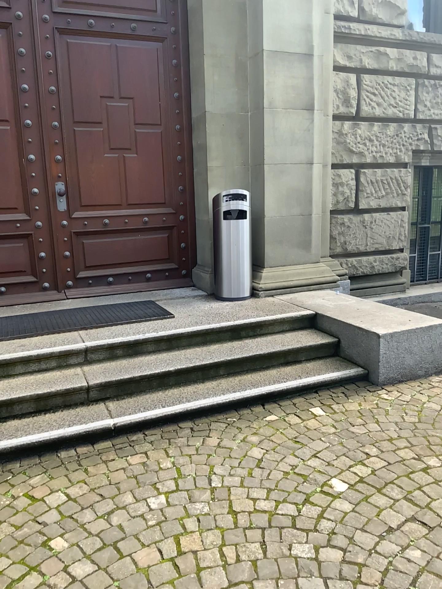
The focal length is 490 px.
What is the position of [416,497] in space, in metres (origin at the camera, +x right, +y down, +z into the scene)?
(0.92, 0.98, 2.31)

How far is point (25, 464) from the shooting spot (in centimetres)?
267

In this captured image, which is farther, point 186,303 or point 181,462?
point 186,303

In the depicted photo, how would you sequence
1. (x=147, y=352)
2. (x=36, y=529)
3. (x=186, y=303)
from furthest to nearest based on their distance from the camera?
(x=186, y=303) → (x=147, y=352) → (x=36, y=529)

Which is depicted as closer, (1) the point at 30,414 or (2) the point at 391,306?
(1) the point at 30,414

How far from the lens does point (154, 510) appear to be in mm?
2262

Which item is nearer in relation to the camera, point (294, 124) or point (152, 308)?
point (152, 308)

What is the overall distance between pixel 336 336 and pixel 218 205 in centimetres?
166

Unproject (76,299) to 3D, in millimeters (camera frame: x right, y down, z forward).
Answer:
(-1325, 102, 4516)

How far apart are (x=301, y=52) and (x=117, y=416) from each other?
381 centimetres

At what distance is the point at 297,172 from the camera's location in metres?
4.95

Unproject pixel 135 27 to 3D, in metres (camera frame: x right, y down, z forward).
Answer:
(-0.81, -2.51, 4.73)

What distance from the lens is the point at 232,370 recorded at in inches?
142

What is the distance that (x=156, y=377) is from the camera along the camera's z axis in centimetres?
349

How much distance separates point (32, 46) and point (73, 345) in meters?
2.78

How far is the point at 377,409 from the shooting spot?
10.5ft

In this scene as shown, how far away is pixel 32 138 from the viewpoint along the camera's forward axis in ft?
14.9

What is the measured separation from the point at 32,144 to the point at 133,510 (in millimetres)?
3532

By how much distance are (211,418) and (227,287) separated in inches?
69.5

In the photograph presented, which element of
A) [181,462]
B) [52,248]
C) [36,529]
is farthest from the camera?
[52,248]

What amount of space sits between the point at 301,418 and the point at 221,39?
12.0ft

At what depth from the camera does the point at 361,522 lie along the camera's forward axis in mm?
2145

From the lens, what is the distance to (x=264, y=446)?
2.78 m
